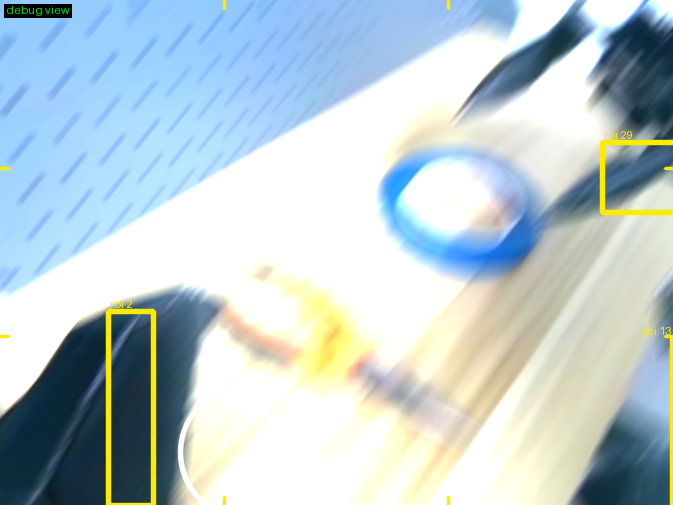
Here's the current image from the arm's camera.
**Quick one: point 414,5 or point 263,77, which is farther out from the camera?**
point 414,5

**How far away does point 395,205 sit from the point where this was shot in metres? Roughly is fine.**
about 0.45 m

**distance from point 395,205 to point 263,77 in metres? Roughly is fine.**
about 0.12 m

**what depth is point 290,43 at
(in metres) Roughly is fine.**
about 0.45 m

